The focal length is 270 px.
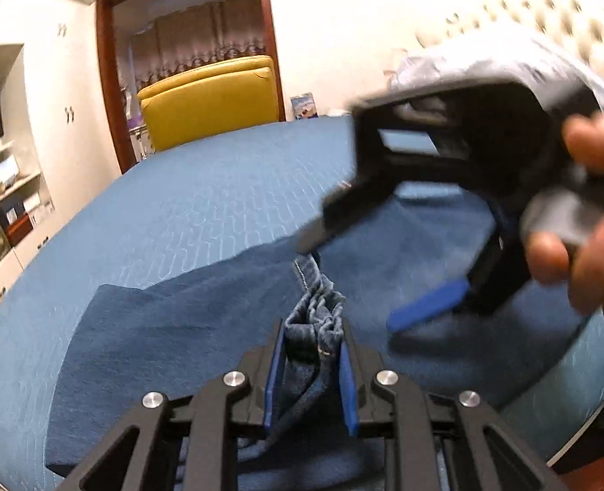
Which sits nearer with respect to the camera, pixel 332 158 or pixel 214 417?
pixel 214 417

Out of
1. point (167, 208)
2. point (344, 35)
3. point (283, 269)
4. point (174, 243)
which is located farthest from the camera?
point (344, 35)

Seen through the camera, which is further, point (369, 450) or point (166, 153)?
point (166, 153)

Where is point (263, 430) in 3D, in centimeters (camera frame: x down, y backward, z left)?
(5.1, -6.2, 1.1)

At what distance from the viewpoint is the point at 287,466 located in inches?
4.25

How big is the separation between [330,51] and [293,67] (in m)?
0.358

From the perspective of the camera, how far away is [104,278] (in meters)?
0.292

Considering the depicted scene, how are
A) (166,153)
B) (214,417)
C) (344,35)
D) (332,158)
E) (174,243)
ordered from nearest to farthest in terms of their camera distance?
(214,417) < (174,243) < (332,158) < (166,153) < (344,35)

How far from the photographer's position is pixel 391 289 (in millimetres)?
213

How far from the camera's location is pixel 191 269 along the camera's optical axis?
280 mm

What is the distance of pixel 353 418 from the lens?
2.58 inches

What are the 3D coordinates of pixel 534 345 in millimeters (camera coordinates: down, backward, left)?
(71, -134, -170)

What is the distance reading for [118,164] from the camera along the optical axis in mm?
2156

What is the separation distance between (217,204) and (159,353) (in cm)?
30.8

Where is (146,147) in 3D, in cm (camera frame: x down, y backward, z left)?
(-104.9, -240.2, 163.9)

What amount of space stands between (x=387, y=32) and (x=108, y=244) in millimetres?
2625

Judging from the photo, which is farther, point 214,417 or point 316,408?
point 316,408

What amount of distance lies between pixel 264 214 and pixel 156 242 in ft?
0.541

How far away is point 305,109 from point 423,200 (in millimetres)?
2052

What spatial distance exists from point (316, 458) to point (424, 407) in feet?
0.289

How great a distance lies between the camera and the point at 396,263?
0.787 ft

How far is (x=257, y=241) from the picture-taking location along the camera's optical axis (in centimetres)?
31.7

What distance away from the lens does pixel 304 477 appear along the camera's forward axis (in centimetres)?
10.2
